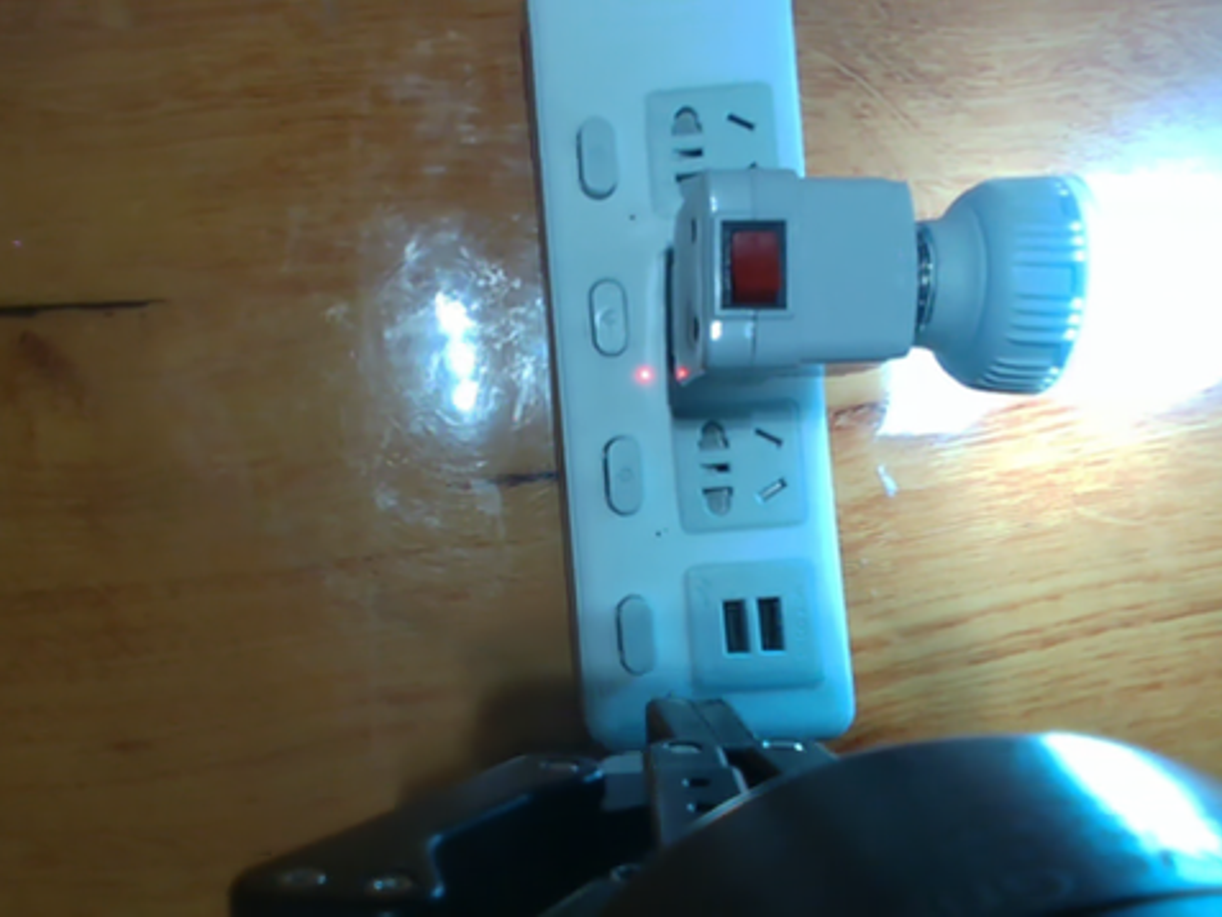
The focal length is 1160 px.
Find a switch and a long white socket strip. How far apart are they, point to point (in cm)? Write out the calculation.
Switch: at (611, 318), depth ≈ 30.7 cm
Long white socket strip: at (708, 585), depth ≈ 30.4 cm
Difference across the image ≈ 7.5 cm
Depth difference = 30.7 − 30.4 = 0.3 cm
Total distance = √(difference across the image² + depth difference²) = √(7.5² + 0.3²) = 7.5 cm
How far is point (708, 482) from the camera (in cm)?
30.5
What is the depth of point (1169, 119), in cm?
33.8
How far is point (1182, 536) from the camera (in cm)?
33.3
